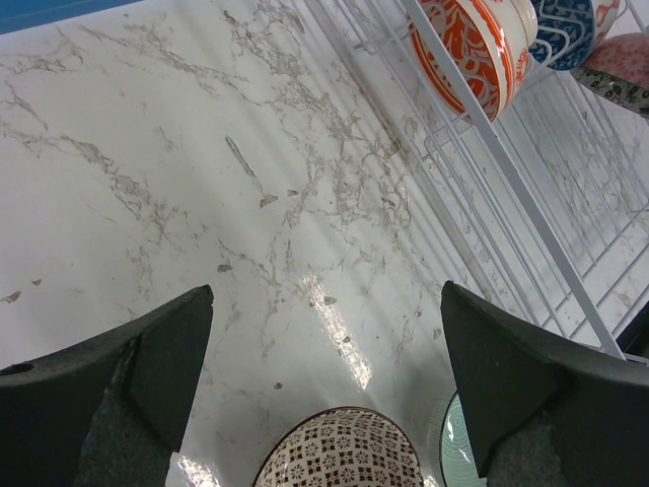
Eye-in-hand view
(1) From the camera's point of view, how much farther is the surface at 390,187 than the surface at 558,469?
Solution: 0.276 meters
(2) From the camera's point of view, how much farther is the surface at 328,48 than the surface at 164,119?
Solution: 0.062 meters
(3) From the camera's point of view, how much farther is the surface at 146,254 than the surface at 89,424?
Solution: 0.195 meters
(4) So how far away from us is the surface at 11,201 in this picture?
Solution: 0.245 meters
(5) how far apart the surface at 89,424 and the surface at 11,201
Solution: 0.237 meters
